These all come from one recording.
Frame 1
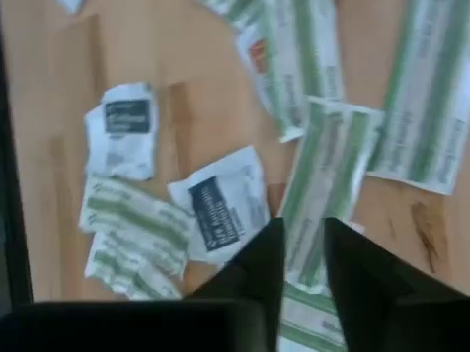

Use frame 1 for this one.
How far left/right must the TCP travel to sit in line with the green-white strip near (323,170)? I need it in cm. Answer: right: 1.1 cm
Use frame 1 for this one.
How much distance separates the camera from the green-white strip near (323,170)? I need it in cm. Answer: approximately 15.1 cm
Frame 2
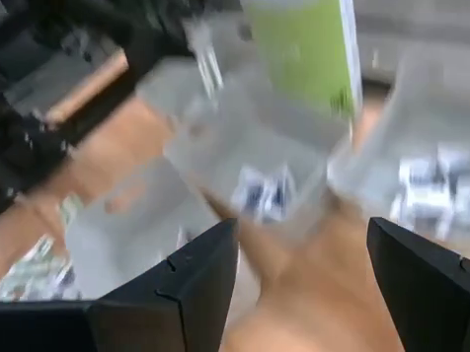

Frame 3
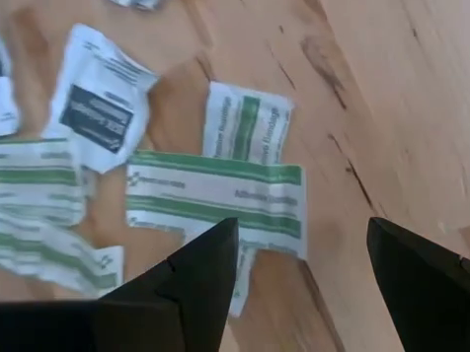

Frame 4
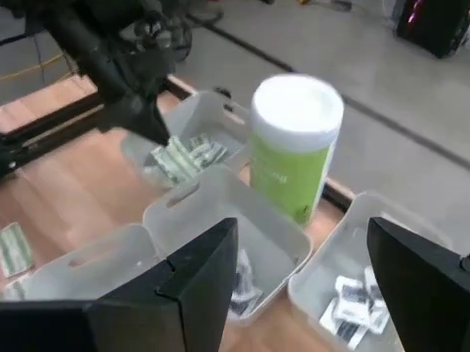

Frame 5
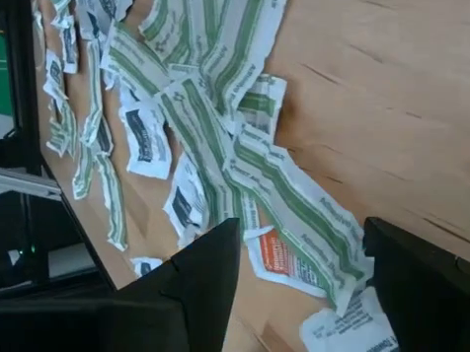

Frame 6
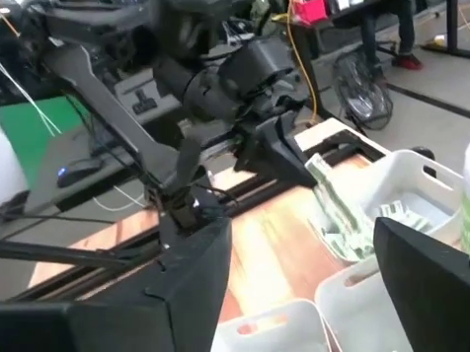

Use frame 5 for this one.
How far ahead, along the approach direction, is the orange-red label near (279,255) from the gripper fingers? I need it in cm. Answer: approximately 2.1 cm
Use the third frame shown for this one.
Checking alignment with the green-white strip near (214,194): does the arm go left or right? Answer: left
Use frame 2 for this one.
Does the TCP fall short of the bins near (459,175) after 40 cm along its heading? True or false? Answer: false
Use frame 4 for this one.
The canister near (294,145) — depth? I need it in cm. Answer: approximately 34.4 cm
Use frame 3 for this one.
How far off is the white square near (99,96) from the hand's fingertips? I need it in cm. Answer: approximately 10.8 cm
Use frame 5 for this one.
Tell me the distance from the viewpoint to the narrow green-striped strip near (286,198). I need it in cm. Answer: approximately 12.7 cm
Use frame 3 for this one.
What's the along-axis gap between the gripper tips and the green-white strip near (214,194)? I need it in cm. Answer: approximately 2.2 cm
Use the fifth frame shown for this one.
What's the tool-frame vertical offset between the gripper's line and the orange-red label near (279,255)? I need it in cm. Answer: down: 2.6 cm
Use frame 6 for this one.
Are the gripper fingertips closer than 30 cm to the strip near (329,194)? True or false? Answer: true
